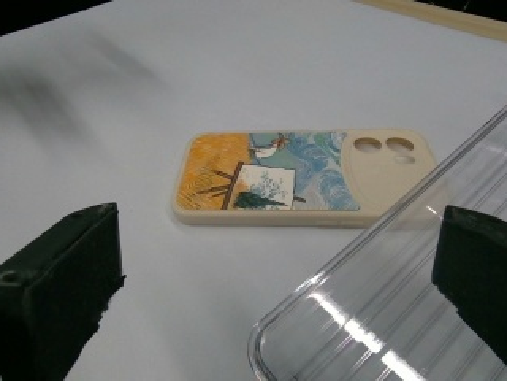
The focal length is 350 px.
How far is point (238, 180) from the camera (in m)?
0.22
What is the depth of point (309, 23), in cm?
40.5
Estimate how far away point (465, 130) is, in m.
0.25
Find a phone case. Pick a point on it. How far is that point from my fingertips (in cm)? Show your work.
Where the fingertips would meet: pixel (269, 210), depth ≈ 11.2 cm
Phone case: pixel (290, 178), depth ≈ 22.0 cm
Forward = object depth - fingertip depth = 22.0 - 11.2 = 10.8 cm
Right of the fingertips ≈ 2.2 cm
Down from the fingertips ≈ -1.4 cm
Distance = sqrt(forward^2 + right^2 + down^2) = sqrt(10.8^2 + 2.2^2 + (-1.4)^2) = 11.1 cm
